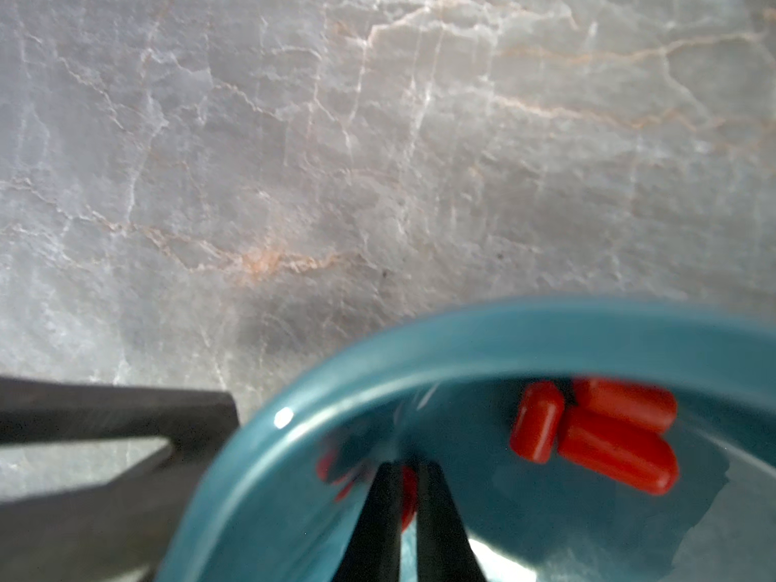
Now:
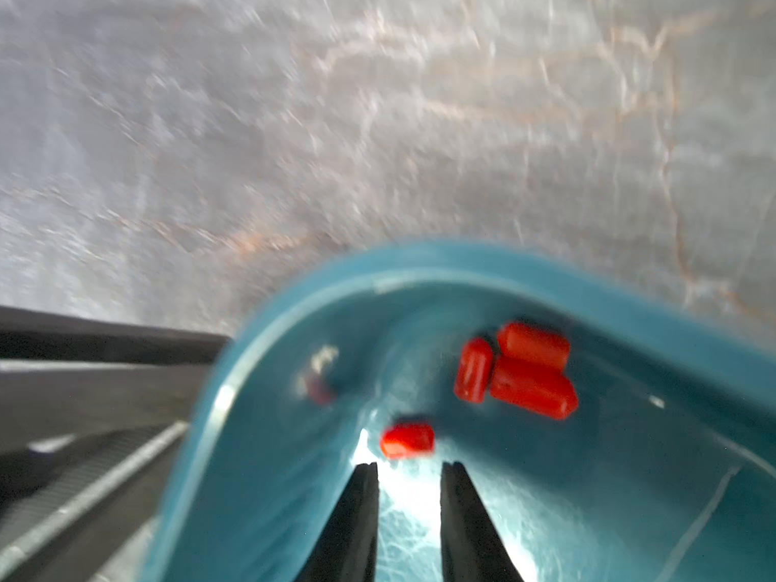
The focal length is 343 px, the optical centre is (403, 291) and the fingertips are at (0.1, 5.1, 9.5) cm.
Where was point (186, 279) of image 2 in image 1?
[184, 299]
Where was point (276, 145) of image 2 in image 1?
[299, 142]
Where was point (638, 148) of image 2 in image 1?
out of view
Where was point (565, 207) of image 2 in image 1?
[684, 244]
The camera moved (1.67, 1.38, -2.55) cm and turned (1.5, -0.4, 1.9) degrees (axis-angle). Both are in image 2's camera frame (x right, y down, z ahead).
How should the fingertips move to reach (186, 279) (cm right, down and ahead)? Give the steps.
Same point in image 1: (184, 299)
Lens distortion: small
Without the rotation = (184, 299) rotated by (-1.5, 0.4, -1.9) degrees = (188, 315)
Disparity in y = 315 − 279 = 36 px
Pixels from centre = 315 − 291 = 24 px
Depth = (focal length × move down − pixels from centre × move ahead) ÷ disparity = (343 × 1.38 − 24 × (-2.55)) ÷ 36 = (473.34 − (-61.2)) ÷ 36 = 534.54 ÷ 36 = 14.8 cm
Right of the camera = (x − centre x) × depth ÷ focal length = (186 − 403) × 14.8 ÷ 343 = -9.4 cm
Down from the camera = (y − centre y) × depth ÷ focal length = (279 − 291) × 14.8 ÷ 343 = -0.5 cm
From the fingertips = (right, down, depth) − fingertips = (-9.4, -0.5, 14.8) − (0.1, 5.1, 9.5) = (-9.5, -5.6, 5.3) cm
Would closing now pinch that exact spot? no
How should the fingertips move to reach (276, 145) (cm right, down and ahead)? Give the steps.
Same point in image 1: (299, 142)
Lens distortion: small
Without the rotation = (299, 142) rotated by (-1.5, 0.4, -1.9) degrees = (298, 156)
Disparity in x = 298 − 276 = 22 px
Pixels from centre = 298 − 403 = -105 px
Depth = (focal length × move right − pixels from centre × move ahead) ÷ disparity = (343 × 1.67 − (-105) × (-2.55)) ÷ 22 = (572.81 − 267.75) ÷ 22 = 305.06 ÷ 22 = 13.9 cm
Right of the camera ≈ -5.2 cm
Down from the camera ≈ -5.5 cm
From the fingertips = (right, down, depth) − fingertips = (-5.2, -5.5, 13.9) − (0.1, 5.1, 9.5) = (-5.3, -10.6, 4.4) cm
Would closing now pinch that exact spot? no
